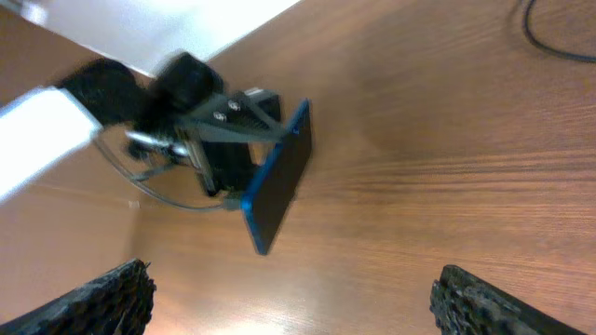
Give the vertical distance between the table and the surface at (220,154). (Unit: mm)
It's 168 mm up.
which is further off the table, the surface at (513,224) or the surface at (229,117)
It's the surface at (229,117).
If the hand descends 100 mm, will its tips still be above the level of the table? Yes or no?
Yes
